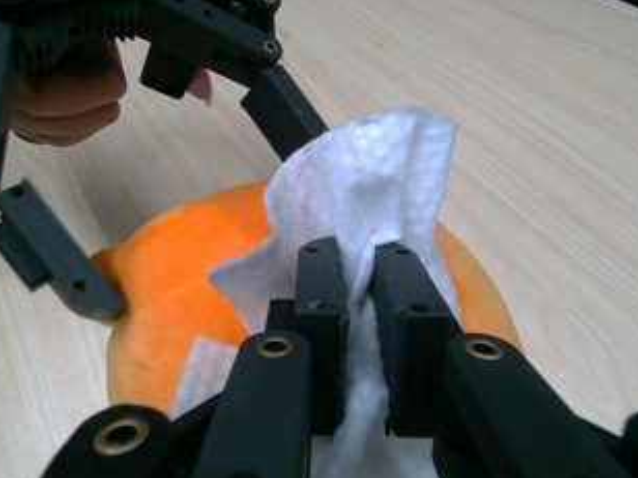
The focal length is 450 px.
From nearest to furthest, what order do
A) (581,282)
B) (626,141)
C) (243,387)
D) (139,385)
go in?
(243,387), (139,385), (581,282), (626,141)

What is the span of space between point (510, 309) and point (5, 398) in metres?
0.238

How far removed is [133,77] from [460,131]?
24.9 cm

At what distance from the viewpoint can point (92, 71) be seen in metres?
0.168

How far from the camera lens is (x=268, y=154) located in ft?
0.966

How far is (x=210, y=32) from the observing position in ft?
0.505

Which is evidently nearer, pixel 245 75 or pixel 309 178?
pixel 309 178

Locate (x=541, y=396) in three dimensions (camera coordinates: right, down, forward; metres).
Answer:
(0.028, 0.020, 0.057)

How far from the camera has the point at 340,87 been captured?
1.123ft

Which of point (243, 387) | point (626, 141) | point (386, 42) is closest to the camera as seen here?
point (243, 387)

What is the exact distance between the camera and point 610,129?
320 millimetres

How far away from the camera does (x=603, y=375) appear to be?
206 mm

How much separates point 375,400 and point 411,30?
39.4cm

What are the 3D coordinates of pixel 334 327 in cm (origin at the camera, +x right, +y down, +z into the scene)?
(0.2, 1.4, 7.2)

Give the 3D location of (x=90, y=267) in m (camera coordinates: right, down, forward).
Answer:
(-0.061, 0.008, 0.118)

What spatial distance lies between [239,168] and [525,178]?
0.592 feet

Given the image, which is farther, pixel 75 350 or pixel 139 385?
pixel 75 350

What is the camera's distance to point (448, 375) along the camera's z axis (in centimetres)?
6.6

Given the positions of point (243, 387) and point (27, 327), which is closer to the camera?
point (243, 387)

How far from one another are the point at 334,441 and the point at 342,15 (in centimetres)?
41.6

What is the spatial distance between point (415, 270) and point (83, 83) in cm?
14.8

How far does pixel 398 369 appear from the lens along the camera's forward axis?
2.92 inches

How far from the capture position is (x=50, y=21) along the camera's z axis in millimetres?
134
